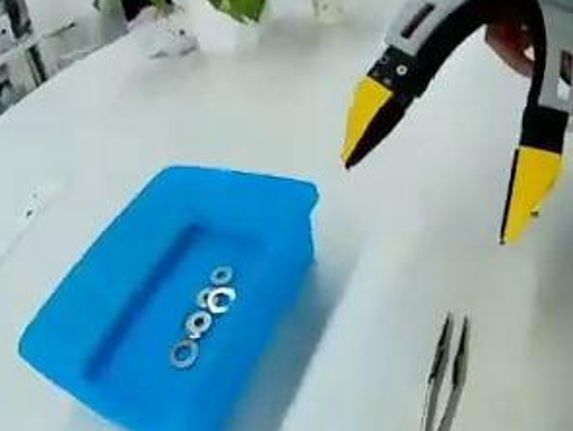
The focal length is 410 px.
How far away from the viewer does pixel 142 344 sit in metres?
0.237

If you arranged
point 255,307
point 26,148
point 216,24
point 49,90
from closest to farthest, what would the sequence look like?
point 255,307 → point 26,148 → point 216,24 → point 49,90

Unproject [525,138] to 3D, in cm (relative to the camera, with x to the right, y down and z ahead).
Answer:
(11.3, -4.2, 17.4)

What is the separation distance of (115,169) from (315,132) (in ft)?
0.709

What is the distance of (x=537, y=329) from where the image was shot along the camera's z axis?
20.3 centimetres

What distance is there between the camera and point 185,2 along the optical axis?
0.654 meters

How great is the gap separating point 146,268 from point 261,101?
279 mm

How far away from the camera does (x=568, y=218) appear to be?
270 millimetres

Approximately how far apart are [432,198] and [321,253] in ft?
0.332

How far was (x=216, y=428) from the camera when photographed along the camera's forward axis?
18.0cm

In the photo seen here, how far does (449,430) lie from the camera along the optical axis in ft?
0.554

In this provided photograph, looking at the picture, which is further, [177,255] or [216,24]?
[216,24]

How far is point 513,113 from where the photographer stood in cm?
41.1

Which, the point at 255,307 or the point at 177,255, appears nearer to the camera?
the point at 255,307

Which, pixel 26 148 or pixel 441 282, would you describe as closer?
pixel 441 282

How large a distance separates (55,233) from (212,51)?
481 millimetres

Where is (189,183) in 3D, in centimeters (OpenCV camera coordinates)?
(-6.9, -2.4, 28.9)

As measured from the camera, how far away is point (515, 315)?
0.697ft

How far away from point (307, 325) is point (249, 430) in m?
0.071

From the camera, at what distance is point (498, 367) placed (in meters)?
0.189

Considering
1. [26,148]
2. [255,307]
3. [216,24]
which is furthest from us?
[216,24]

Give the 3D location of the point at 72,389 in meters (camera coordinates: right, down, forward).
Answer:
(-0.104, 0.073, 0.161)

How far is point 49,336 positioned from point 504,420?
25.6 centimetres
